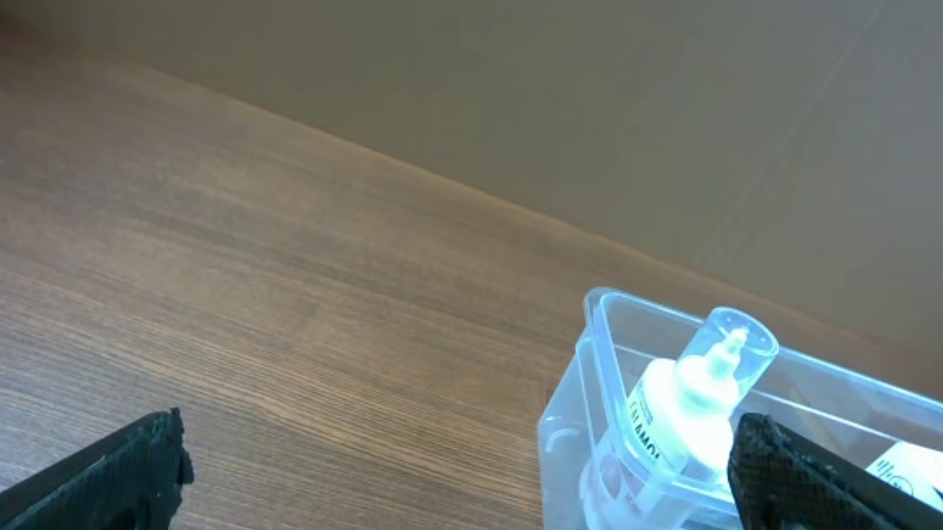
Quick sanity check: is the bottle near (688, 394) closer than 9.7 cm to the end effector tips? Write 1 for yes and 0 for no. -> 0
Tell me if the container near (842, 408) is further right than the fingers. Write 1 for yes and 0 for no. -> 1
What advance is still needed to bring the fingertips level with the container near (842, 408)? (in cm) -> around 18.5 cm
